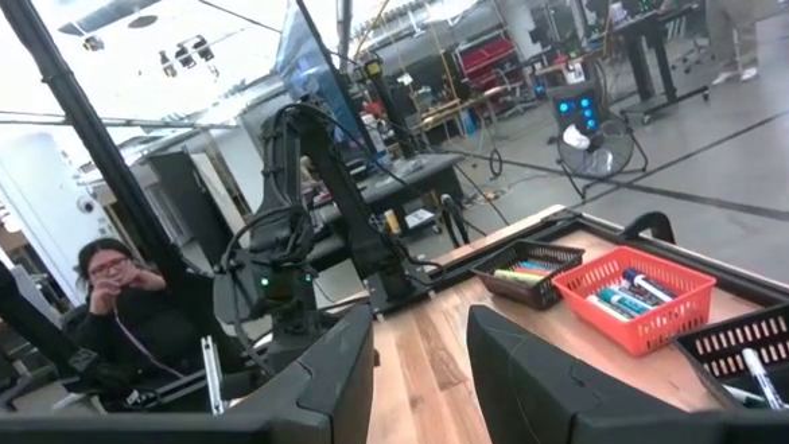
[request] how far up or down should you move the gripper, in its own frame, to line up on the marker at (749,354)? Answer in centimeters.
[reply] 17.1 cm down
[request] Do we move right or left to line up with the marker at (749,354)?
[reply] right
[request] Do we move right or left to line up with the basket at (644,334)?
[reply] right
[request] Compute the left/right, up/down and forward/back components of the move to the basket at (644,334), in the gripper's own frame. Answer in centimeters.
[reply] 26.7 cm to the right, 19.3 cm down, 29.7 cm forward
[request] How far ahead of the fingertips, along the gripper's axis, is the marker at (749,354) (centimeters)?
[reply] 22.9 cm
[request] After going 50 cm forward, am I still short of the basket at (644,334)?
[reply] nope
